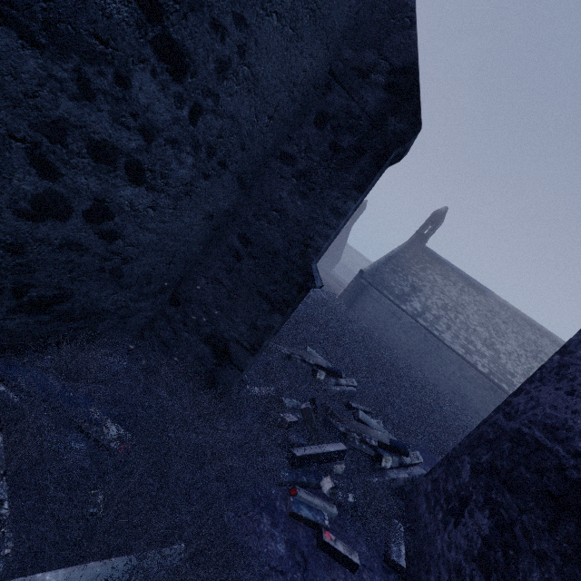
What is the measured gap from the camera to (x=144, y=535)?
1932mm

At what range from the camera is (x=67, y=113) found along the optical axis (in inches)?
67.6

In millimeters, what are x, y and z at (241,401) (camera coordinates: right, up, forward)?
(-654, -1470, 3840)

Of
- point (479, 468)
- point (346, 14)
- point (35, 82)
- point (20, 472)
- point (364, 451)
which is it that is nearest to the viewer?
point (35, 82)

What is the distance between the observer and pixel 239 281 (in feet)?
11.0

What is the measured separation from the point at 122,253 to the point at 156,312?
3.53 ft

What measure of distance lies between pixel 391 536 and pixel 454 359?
20.8 metres

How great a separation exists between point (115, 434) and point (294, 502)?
2.16m

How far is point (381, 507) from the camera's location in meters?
4.07

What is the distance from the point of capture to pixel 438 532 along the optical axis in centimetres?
362

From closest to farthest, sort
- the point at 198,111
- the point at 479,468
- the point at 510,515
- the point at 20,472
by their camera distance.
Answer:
the point at 20,472
the point at 198,111
the point at 510,515
the point at 479,468

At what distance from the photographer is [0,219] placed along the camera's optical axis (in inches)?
71.6

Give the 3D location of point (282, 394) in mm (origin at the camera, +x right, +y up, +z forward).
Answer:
(-124, -1670, 4668)

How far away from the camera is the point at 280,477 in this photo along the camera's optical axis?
3.47m

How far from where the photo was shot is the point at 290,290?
3.27m

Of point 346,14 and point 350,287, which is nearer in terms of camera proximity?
point 346,14

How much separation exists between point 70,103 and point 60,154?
1.02ft

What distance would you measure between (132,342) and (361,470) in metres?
4.08

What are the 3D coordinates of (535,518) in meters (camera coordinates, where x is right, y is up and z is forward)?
(2.21, -2.06, 2.63)

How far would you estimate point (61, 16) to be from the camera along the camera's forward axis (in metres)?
1.46

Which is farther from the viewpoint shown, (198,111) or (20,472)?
(198,111)

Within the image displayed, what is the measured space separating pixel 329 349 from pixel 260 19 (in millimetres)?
8017
